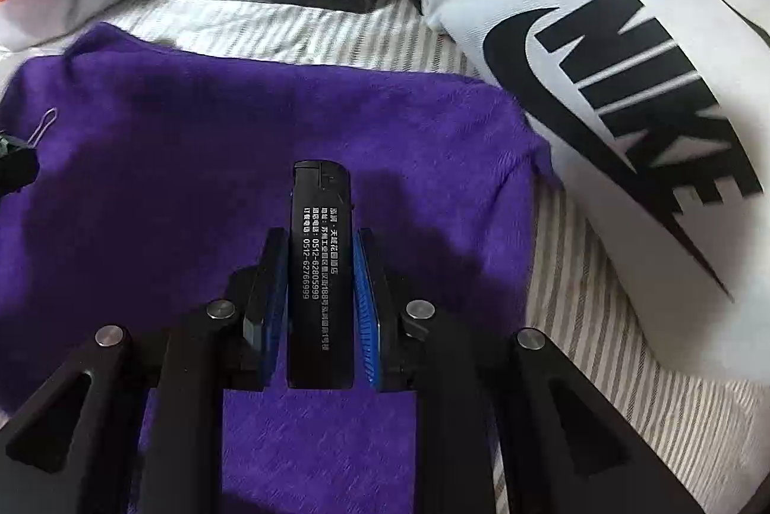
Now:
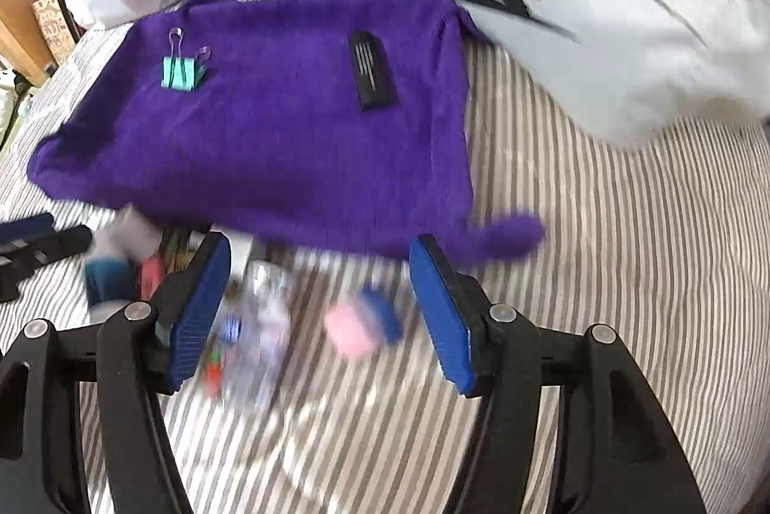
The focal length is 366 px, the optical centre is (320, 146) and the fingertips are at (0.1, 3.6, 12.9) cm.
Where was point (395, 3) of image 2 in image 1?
[411, 99]
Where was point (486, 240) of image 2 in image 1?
out of view
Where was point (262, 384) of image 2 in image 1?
out of view
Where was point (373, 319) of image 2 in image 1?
out of view
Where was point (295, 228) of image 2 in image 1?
out of view
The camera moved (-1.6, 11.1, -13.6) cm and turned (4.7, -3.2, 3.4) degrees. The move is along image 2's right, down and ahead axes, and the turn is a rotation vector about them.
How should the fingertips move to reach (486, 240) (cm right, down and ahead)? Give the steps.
Same point in image 1: out of view, so can't triangulate
Depth ≈ 15.8 cm
Right of the camera ≈ 7.9 cm
Down from the camera ≈ 4.5 cm
From the fingertips = (right, down, depth) - fingertips = (7.9, 4.5, 15.8) - (0.1, 3.6, 12.9) = (7.8, 0.9, 2.9) cm
Between the fingers? no
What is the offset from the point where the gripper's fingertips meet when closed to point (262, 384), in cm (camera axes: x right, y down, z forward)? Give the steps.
Same point in image 1: out of view, so can't triangulate
Depth ≈ 15.5 cm
Right of the camera ≈ -3.0 cm
Down from the camera ≈ 12.0 cm
From the fingertips = (right, down, depth) - fingertips = (-3.0, 12.0, 15.5) - (0.1, 3.6, 12.9) = (-3.1, 8.4, 2.6) cm
Between the fingers? no
